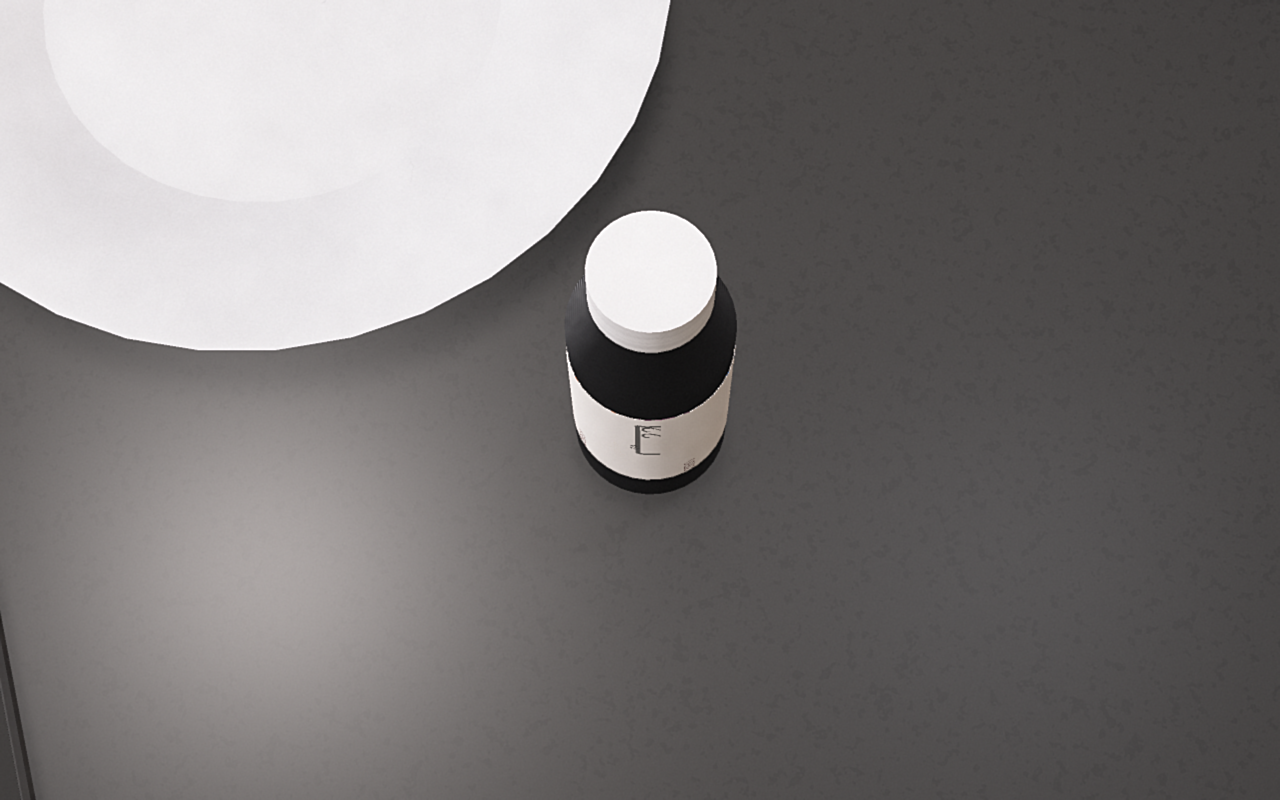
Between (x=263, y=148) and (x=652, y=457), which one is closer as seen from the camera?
(x=652, y=457)

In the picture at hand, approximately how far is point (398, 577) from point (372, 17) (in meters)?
0.17

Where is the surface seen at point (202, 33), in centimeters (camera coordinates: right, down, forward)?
(-13.2, -11.0, 57.5)

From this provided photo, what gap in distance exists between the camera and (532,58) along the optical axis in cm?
56.7

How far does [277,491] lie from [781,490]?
0.14 meters

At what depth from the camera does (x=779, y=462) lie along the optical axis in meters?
0.54

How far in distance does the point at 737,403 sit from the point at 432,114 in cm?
12.6

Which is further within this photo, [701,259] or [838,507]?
[838,507]

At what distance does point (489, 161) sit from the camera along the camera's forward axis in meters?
0.55

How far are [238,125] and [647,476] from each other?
16.6cm

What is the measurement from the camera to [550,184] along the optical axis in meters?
0.55

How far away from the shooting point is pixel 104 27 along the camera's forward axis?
57.6cm

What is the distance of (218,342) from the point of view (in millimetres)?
529

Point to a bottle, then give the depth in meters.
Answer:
(650,354), 0.445 meters

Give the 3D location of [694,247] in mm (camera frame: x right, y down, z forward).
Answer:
(12, -35, 437)

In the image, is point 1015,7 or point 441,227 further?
point 1015,7

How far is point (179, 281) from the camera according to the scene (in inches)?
21.23

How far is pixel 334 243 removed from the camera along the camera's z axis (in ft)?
1.79
